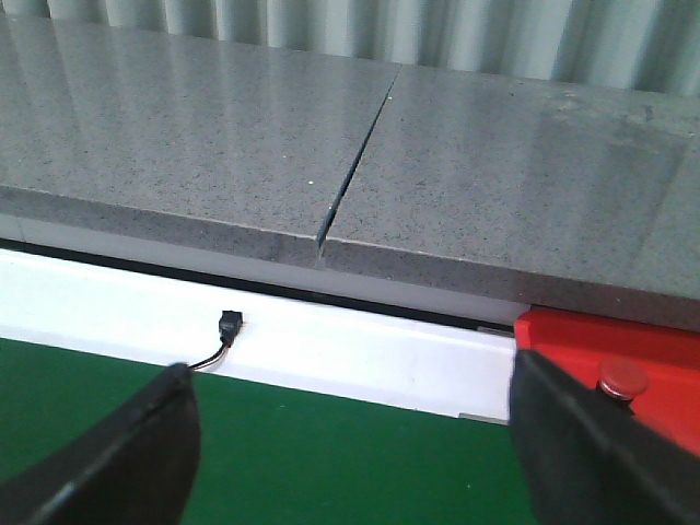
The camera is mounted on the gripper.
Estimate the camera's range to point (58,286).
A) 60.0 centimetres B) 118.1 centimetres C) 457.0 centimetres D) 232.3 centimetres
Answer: A) 60.0 centimetres
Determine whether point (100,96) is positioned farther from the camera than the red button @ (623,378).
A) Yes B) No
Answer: A) Yes
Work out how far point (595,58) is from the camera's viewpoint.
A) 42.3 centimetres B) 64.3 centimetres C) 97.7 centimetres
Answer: C) 97.7 centimetres
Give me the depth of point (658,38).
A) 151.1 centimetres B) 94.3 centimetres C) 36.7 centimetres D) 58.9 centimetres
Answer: B) 94.3 centimetres
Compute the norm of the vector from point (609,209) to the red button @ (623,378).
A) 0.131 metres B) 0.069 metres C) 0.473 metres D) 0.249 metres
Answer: D) 0.249 metres
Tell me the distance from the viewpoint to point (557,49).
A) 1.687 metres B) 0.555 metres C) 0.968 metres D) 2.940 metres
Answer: C) 0.968 metres
